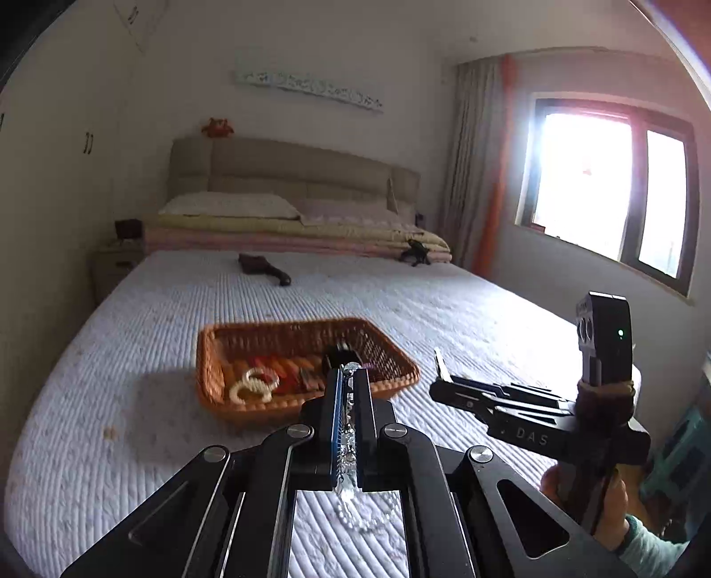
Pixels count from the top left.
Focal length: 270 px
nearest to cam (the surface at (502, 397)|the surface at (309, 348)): The surface at (502, 397)
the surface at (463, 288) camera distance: 115 centimetres
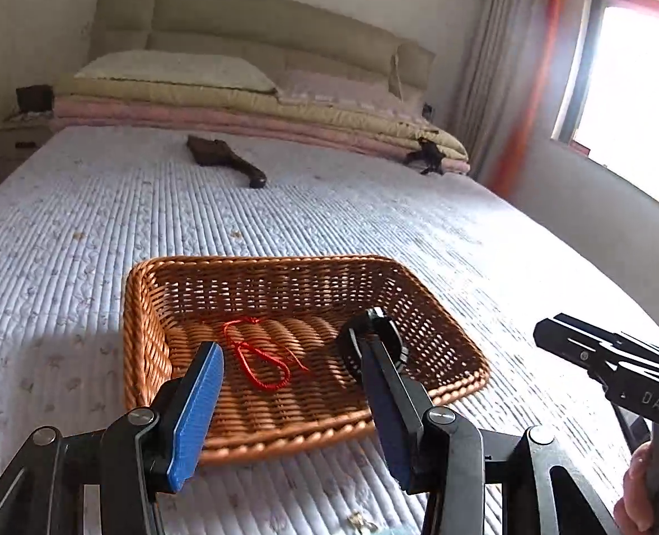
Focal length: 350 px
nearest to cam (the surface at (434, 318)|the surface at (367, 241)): The surface at (434, 318)
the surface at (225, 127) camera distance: 101 centimetres
